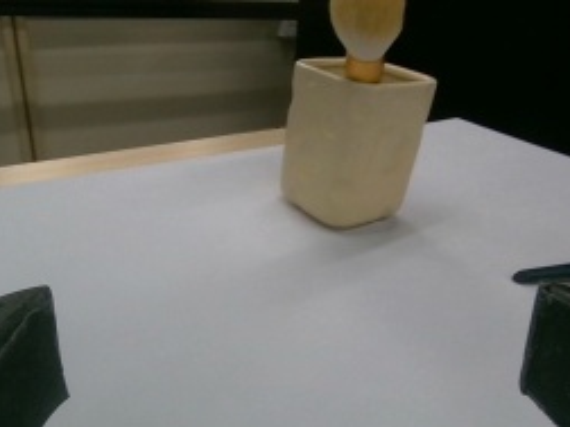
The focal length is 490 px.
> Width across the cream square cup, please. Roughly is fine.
Approx. 0.10 metres
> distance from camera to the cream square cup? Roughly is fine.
Approx. 0.32 metres
